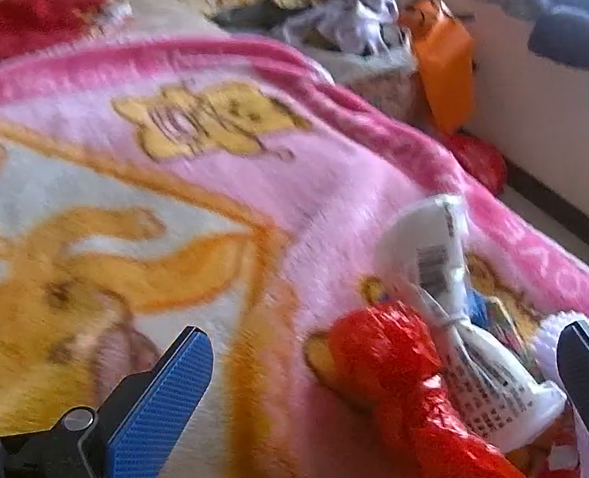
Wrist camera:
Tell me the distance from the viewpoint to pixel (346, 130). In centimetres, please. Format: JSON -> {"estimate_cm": 47.9}
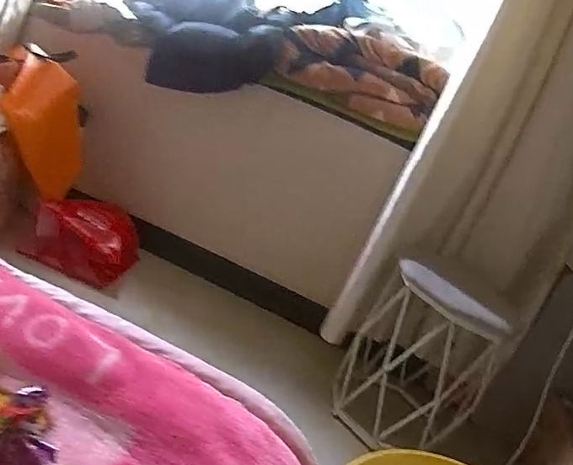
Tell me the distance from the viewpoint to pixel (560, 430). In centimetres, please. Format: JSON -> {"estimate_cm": 104.7}
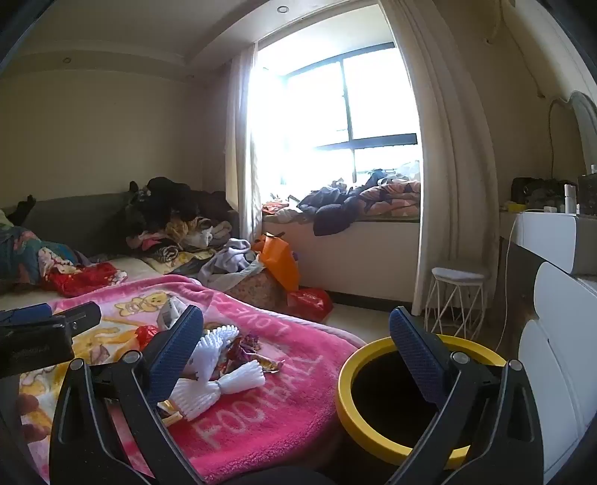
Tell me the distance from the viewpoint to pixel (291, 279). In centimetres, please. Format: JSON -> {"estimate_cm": 169.3}
